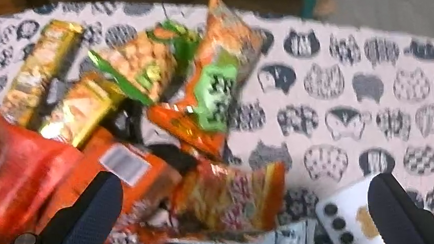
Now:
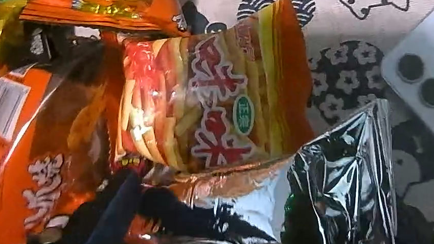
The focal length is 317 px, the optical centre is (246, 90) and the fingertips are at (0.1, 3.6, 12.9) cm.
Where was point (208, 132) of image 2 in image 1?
[231, 213]
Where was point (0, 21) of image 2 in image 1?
[109, 99]
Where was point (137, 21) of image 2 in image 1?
[202, 144]
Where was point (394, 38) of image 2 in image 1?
[327, 193]
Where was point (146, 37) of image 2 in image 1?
[206, 156]
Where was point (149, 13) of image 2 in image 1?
[209, 143]
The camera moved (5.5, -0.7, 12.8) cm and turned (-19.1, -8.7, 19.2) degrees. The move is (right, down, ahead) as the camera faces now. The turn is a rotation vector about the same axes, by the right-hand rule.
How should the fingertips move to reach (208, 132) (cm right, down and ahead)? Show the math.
Match in image 1: (231, 213)
Lens distortion: small
Without the rotation = (231, 213) rotated by (19.1, 8.7, -19.2) degrees = (300, 94)
Disparity in x = 300 − 208 = 92 px
Pixels from centre = 300 − 246 = 54 px
Depth = (focal length × move right − pixels from centre × move ahead) / disparity = (317 × 5.5 − 54 × 12.8) / 92 = (1743.5 − 691.2) / 92 = 1052.3 / 92 = 11.4 cm
Right of the camera = (x − centre x) × depth / focal length = (208 − 246) × 11.4 / 317 = -1.4 cm
Down from the camera = (y − centre y) × depth / focal length = (132 − 90) × 11.4 / 317 = 1.5 cm
Offset = (right, down, depth) − fingertips = (-1.4, 1.5, 11.4) − (0.1, 3.6, 12.9) = (-1.5, -2.1, -1.5) cm
Between the fingers? no
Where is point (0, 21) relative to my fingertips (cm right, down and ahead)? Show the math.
Match in image 1: (109, 99)
Lens distortion: too large to triangulate
Depth ≈ 13.7 cm
Right of the camera ≈ -14.0 cm
Down from the camera ≈ -4.0 cm
Offset = (right, down, depth) − fingertips = (-14.0, -4.0, 13.7) − (0.1, 3.6, 12.9) = (-14.1, -7.6, 0.8) cm
Between the fingers? no
